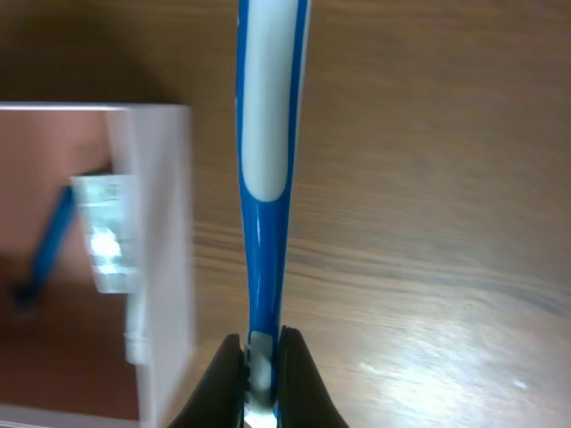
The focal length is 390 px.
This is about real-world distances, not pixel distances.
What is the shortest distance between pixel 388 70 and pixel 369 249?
0.379 ft

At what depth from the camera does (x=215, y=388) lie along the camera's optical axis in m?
0.065

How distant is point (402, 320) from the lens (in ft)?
0.939

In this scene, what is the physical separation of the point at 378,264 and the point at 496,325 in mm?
93

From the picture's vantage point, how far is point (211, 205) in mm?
270

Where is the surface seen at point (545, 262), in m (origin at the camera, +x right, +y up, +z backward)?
(0.168, -0.031, -0.268)

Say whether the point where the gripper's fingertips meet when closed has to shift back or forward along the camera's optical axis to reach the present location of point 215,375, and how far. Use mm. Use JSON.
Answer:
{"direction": "back", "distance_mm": 25}

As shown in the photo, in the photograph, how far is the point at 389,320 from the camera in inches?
11.29

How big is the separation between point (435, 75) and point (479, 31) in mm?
32

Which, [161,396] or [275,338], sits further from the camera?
[161,396]

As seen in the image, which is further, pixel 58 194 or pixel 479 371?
pixel 479 371

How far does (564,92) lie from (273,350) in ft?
0.811

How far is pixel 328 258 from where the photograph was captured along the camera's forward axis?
0.276 meters

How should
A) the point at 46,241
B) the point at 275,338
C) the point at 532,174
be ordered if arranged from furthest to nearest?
1. the point at 46,241
2. the point at 532,174
3. the point at 275,338

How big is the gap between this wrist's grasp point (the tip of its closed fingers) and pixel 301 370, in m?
0.025

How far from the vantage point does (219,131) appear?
0.255 m

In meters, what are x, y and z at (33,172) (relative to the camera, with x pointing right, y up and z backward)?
(-0.186, 0.030, -0.267)

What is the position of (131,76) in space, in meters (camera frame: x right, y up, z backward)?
(-0.103, 0.092, -0.248)

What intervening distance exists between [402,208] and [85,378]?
25.2 centimetres

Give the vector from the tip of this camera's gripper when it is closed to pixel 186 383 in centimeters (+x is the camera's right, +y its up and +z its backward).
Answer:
(-7.3, -10.7, -22.0)

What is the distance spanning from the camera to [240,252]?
278mm

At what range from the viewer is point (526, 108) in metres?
0.243

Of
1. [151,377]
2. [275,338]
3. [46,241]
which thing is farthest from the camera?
[46,241]

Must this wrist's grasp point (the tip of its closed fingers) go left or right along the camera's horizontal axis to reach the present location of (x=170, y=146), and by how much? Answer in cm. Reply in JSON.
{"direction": "left", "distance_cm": 6.1}

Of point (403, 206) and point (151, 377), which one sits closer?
point (151, 377)

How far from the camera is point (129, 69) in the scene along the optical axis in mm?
247

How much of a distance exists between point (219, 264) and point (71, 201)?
119mm
